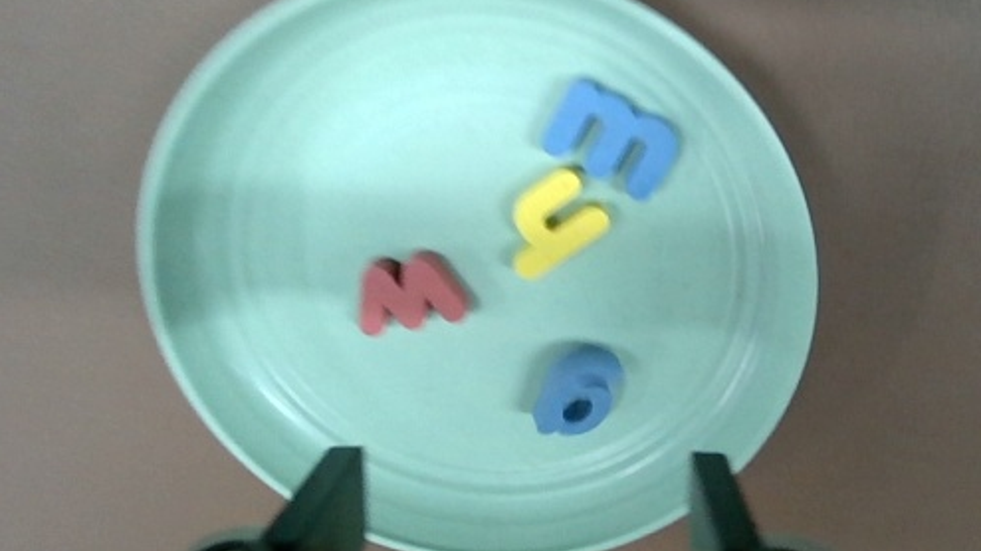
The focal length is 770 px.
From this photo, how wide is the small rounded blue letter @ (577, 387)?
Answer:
2.4cm
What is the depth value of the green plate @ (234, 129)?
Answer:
22.5cm
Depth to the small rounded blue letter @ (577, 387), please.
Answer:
25.4cm
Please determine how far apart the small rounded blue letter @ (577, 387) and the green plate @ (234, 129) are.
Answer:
13.3cm
